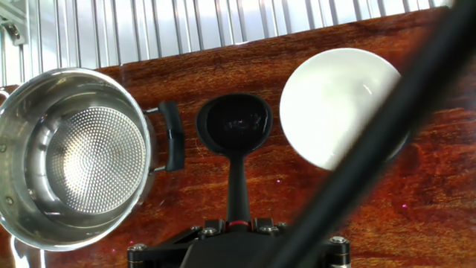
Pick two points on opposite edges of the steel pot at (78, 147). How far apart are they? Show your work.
Real size: about 26.4 cm
Edge pixels: (92, 71), (92, 243)
Size in pixels = 243 - 71 = 172 px
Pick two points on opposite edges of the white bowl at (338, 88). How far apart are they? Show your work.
Real size: about 17.5 cm
Edge pixels: (294, 148), (364, 51)
Size in pixels = sqrt((364 - 294)^2 + (148 - 51)^2) = 120 px
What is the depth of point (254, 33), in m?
0.609
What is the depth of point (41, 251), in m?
0.613
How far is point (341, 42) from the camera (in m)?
0.583
